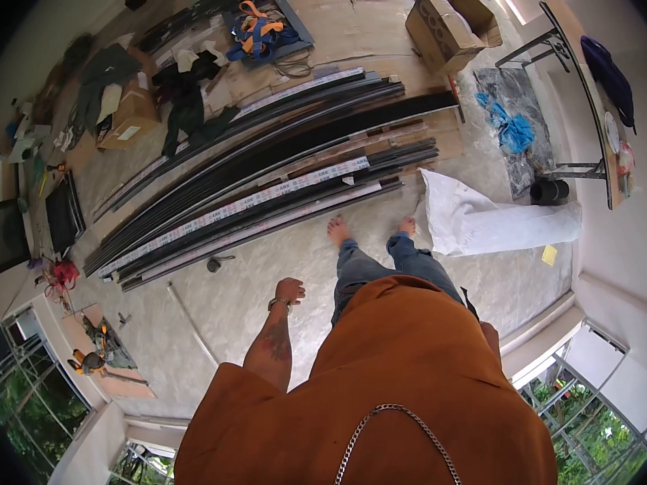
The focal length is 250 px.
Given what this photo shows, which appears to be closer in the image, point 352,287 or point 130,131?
point 352,287

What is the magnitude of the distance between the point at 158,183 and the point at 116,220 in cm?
51.2

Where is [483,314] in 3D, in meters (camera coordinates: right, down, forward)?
(1.240, 0.567, 1.587)

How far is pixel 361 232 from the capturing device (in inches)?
54.28

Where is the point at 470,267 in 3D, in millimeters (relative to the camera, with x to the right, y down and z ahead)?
(1015, 177, 1496)

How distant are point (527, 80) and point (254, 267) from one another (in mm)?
2442

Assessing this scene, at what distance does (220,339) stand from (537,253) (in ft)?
8.227

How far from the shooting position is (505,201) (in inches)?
51.02

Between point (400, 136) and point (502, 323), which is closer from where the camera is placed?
point (400, 136)

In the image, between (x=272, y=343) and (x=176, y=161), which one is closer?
(x=272, y=343)

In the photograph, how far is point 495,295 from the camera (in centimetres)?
153.9

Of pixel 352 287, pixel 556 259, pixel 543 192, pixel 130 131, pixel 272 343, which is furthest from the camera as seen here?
pixel 556 259

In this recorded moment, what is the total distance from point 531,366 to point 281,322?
2273 mm

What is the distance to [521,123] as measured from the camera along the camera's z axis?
3.839 ft

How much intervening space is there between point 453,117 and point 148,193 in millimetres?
1980

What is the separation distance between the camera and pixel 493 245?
112.9cm

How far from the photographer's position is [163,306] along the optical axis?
1.480 metres

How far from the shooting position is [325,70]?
1156 millimetres

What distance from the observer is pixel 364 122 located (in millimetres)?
1232

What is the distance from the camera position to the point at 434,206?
116.9 centimetres

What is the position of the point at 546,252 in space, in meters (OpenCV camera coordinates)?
(1.829, 0.089, 1.418)

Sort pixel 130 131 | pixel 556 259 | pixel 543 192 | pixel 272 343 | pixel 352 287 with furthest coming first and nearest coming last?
pixel 556 259 → pixel 543 192 → pixel 130 131 → pixel 352 287 → pixel 272 343

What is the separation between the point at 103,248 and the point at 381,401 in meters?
1.946
